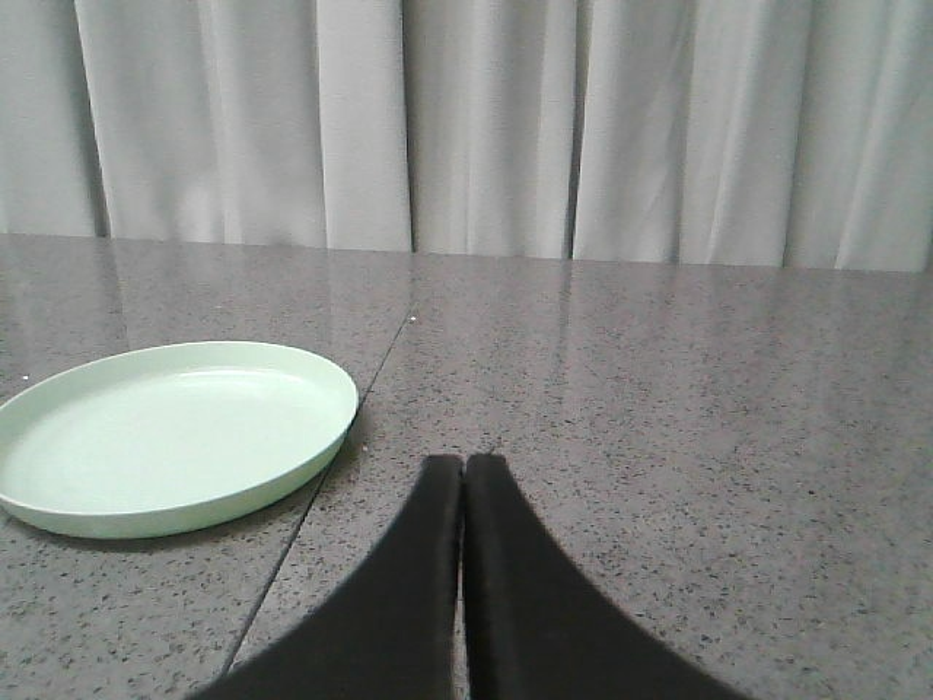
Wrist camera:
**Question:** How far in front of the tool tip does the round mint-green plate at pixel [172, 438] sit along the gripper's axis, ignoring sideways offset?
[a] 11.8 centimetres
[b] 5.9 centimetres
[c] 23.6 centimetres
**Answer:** [c] 23.6 centimetres

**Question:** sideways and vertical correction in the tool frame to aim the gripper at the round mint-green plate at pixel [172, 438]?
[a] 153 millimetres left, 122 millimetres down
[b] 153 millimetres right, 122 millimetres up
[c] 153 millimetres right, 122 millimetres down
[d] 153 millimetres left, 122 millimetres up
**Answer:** [a] 153 millimetres left, 122 millimetres down

